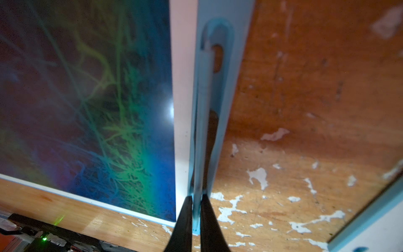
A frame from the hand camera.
### You're looking through the wrist camera. How would you move to aim straight at the tablet located at (86, 98)? No need to be exact.
Approximately 0.06m to the left and 0.07m up.

